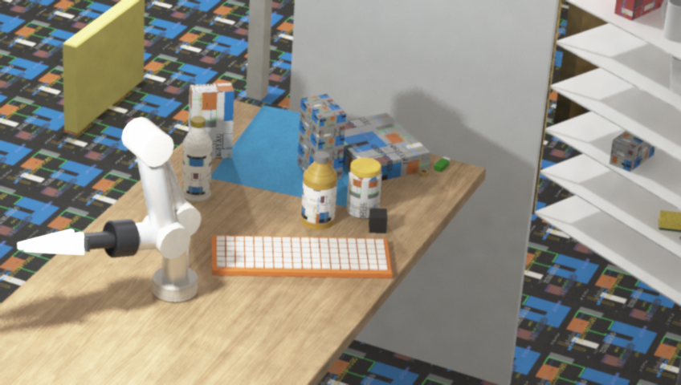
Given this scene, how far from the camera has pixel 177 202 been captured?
3759mm

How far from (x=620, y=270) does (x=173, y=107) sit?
1546 mm

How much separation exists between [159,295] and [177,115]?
2.385 meters

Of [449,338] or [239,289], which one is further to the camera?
[449,338]

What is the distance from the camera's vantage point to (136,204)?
416.2 centimetres

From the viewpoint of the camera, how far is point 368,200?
413.6 cm

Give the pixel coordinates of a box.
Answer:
(384,146)

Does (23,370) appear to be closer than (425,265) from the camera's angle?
Yes

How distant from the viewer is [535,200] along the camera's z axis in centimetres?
578.3

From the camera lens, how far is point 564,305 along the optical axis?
540.5 centimetres

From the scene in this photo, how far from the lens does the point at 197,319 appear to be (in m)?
3.815

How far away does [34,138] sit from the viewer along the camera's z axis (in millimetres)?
6021

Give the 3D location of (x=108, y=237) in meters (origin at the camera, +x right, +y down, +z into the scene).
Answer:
(-0.429, 0.084, 3.681)

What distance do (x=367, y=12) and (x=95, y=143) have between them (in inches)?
60.30

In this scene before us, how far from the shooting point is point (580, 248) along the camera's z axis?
566.4cm

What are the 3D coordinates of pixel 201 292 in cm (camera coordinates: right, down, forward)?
(-27.2, 19.5, 389.6)

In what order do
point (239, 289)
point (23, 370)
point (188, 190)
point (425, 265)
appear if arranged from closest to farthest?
point (23, 370)
point (239, 289)
point (188, 190)
point (425, 265)

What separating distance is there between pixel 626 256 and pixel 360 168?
1.713 m
